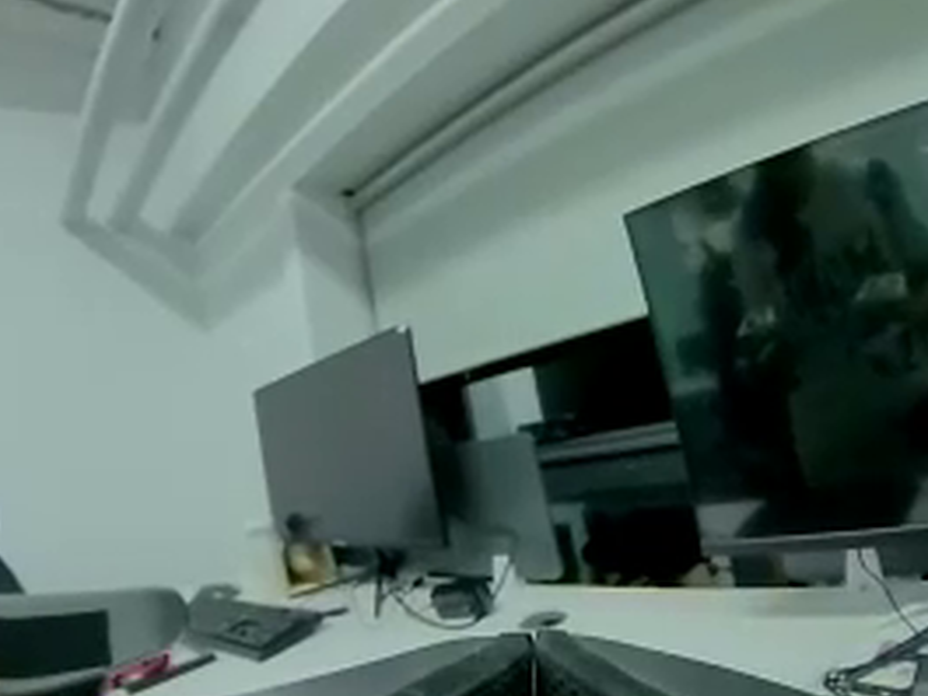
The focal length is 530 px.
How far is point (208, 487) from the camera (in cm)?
167.8
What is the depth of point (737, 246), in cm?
44.9
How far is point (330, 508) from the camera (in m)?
0.975
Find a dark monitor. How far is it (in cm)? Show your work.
Pixel: (341, 424)
Edges: (329, 359), (362, 545)
Span in the image = sqrt((362 - 329)^2 + (545 - 359)^2) = 189 px
Physical span: about 34.6 cm
Distance from the camera = focal length * physical span / span in the image = 530 * 34.6 / 189 = 97.0 cm
